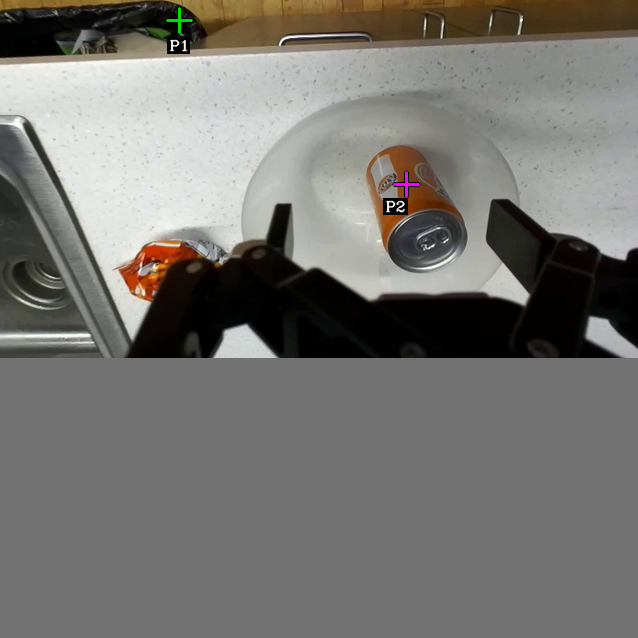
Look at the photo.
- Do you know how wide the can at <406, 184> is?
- 55 mm
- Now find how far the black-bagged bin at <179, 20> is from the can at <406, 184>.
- 568 mm
